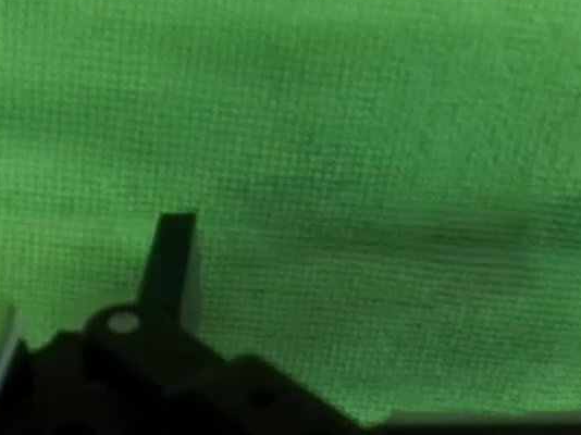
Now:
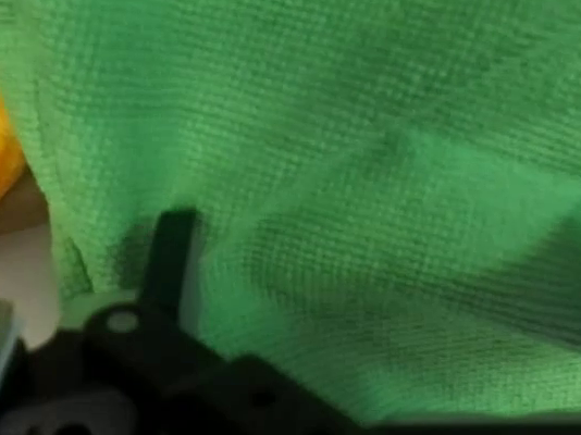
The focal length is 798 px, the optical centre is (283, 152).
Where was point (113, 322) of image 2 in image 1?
on the gripper
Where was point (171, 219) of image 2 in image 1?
on the gripper
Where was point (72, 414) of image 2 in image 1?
on the gripper
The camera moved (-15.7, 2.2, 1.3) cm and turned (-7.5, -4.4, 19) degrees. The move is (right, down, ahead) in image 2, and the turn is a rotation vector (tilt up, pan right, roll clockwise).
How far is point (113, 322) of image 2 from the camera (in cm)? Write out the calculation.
Match in image 1: it moves with the camera, so can't triangulate
Depth ≈ 11.2 cm
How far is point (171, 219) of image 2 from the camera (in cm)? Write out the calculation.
Match in image 1: it moves with the camera, so can't triangulate
Depth ≈ 14.9 cm
